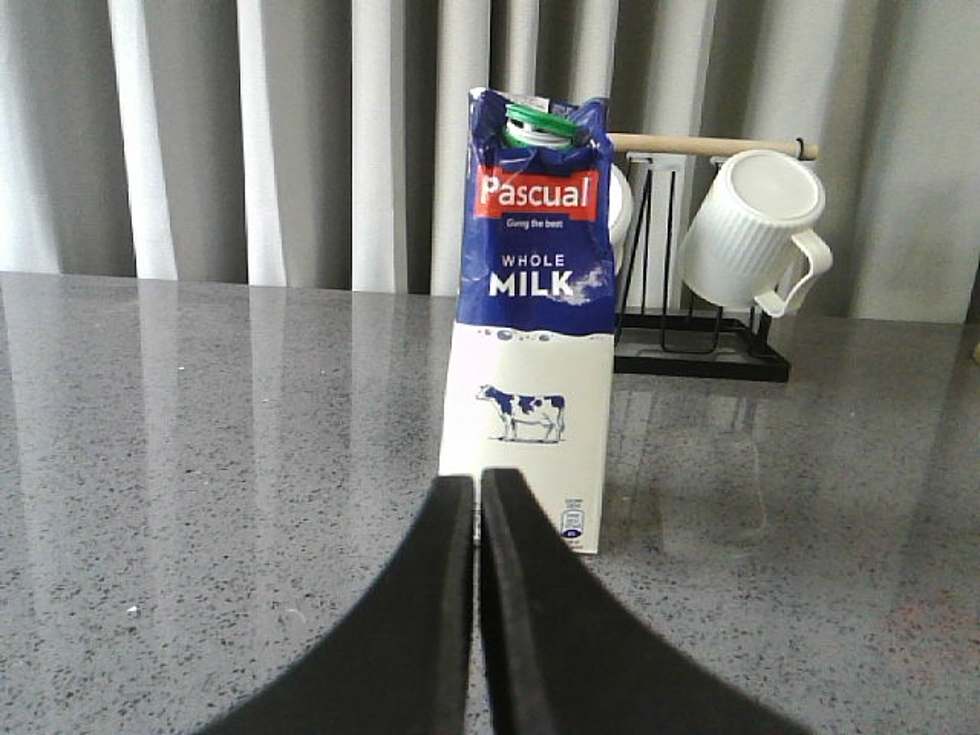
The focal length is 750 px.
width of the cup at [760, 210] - 9.6 centimetres
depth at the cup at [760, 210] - 51.9 centimetres
